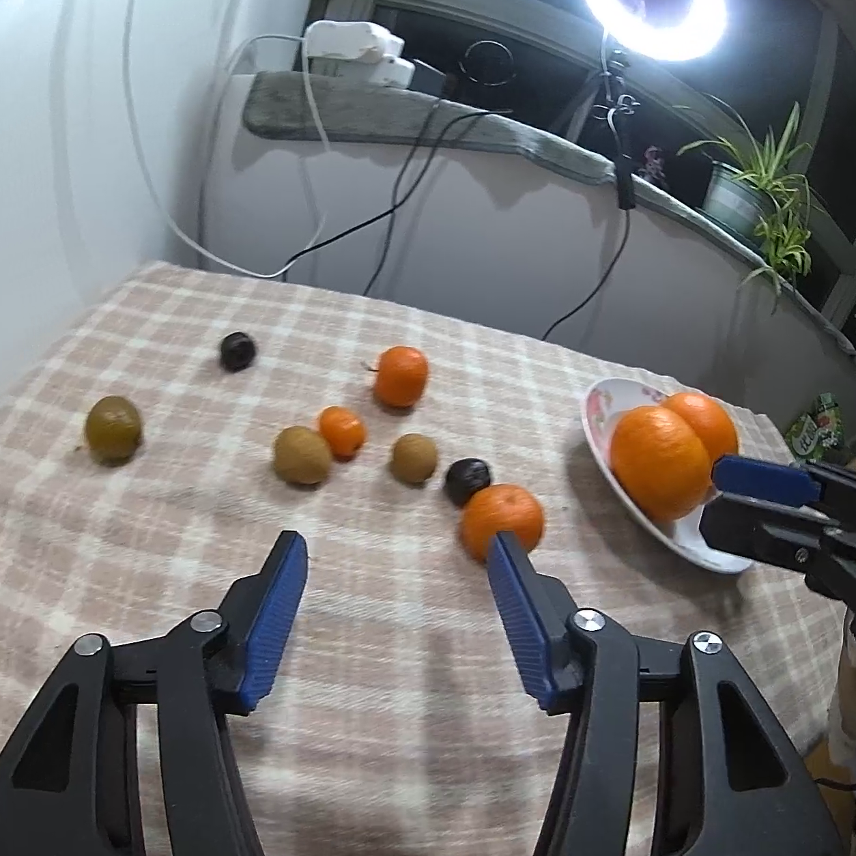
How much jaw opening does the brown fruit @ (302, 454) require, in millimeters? 28
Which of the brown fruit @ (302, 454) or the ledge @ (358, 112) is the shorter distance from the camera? brown fruit
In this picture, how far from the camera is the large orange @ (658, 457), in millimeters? 197
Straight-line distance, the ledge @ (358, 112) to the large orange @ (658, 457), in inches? 17.0
